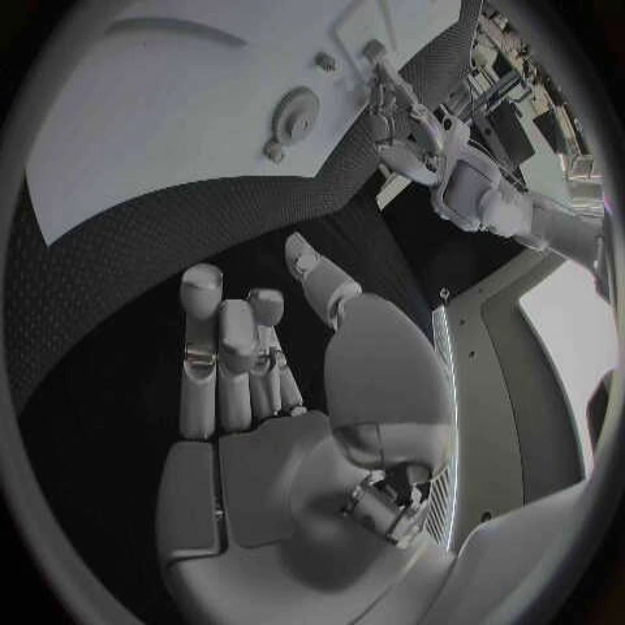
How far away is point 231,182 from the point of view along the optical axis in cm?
18.0

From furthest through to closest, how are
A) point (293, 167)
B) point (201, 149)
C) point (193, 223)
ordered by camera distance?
point (293, 167), point (193, 223), point (201, 149)

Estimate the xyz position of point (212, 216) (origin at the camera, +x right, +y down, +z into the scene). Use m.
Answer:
(-0.128, -0.102, 0.202)

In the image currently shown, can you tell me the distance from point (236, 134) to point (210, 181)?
0.051m

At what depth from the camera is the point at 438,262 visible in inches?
100.36

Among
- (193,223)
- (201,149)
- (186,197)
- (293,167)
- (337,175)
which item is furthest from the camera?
(337,175)

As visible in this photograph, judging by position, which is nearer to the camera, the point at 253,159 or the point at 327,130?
the point at 253,159

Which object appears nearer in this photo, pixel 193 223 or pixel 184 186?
pixel 184 186

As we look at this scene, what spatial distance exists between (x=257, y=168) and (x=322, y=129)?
0.361 feet

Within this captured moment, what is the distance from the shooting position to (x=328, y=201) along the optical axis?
52.3 cm

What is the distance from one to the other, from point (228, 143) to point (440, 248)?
130.19 inches

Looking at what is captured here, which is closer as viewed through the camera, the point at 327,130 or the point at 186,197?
the point at 186,197

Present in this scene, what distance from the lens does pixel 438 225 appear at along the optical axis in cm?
220.9

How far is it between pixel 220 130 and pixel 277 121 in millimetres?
60

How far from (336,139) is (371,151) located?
222 mm

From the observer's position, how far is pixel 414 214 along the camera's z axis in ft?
7.637

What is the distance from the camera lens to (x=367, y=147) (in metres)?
0.360

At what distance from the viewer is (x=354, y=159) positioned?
0.378m

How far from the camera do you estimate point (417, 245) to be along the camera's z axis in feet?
8.554

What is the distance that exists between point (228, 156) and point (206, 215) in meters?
0.073

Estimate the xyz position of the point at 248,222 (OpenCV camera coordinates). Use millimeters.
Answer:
(-106, -127, 286)

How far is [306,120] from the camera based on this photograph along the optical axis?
5.81 inches

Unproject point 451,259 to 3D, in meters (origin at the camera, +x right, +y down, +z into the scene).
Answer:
(2.459, -0.708, 2.365)
